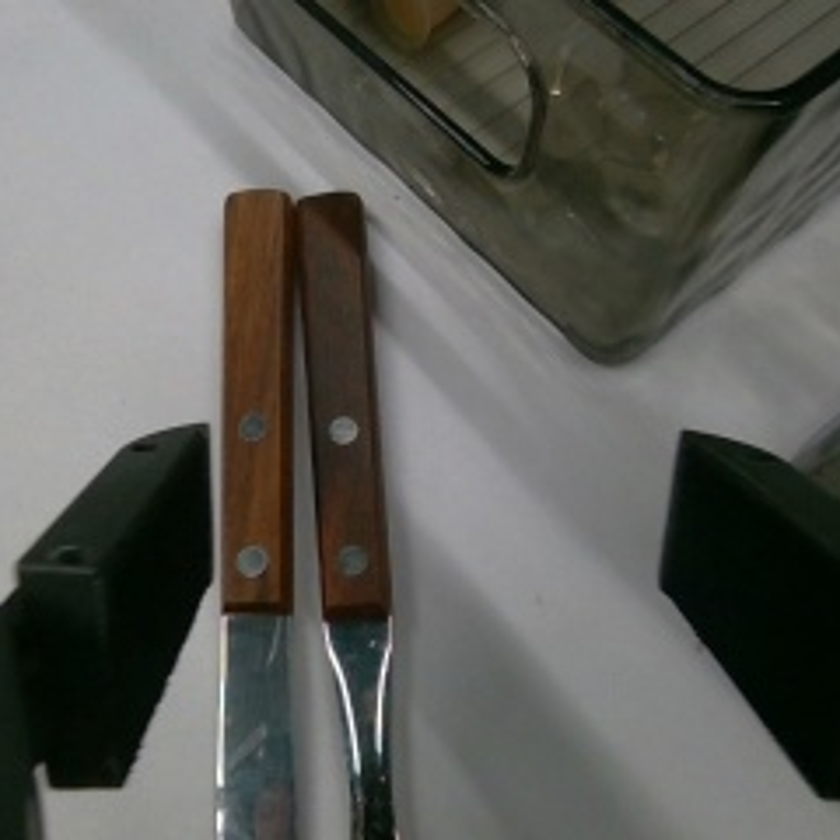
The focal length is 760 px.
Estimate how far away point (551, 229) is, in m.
0.148
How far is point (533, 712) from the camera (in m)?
0.140
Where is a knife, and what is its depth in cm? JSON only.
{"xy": [253, 768], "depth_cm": 13.7}
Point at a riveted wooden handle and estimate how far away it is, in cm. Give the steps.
Location: (330, 215)
Opposite edges: (308, 409), (375, 404)
Apparent span = sqrt((375 - 308)**2 + (409 - 404)**2) = 67 px
Physical span ~ 1.4 cm
Depth = focal length * physical span / apparent span = 760 * 1.4 / 67 = 15.9 cm
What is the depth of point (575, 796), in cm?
13.4
